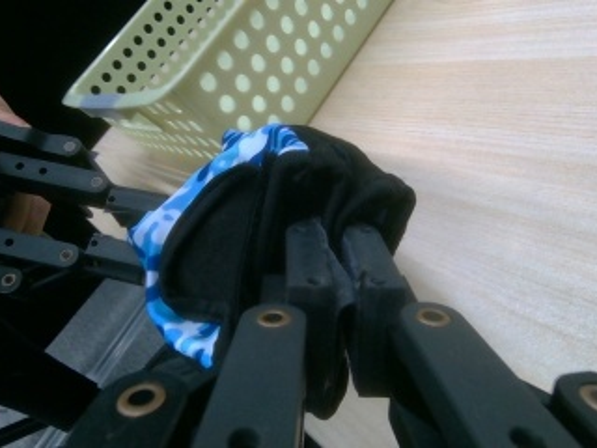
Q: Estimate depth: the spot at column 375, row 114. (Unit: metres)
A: 0.230 metres
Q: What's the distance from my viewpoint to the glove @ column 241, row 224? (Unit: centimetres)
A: 10.6 centimetres
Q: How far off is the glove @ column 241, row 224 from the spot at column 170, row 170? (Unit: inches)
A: 9.8 inches
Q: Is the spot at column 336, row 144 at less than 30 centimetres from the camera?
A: Yep
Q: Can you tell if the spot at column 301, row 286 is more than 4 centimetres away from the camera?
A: Yep
